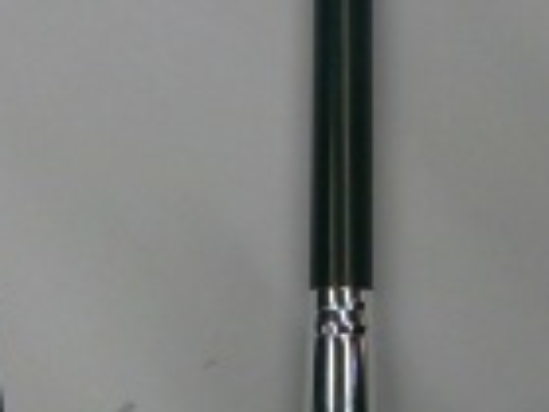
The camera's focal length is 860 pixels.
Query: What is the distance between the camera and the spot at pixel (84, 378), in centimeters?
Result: 16.5
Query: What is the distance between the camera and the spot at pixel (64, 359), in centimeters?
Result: 16.6
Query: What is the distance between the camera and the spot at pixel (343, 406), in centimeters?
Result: 15.0
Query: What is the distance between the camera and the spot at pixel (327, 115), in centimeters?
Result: 16.5
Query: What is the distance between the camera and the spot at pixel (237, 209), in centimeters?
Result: 17.1
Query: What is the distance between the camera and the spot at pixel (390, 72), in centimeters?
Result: 17.5
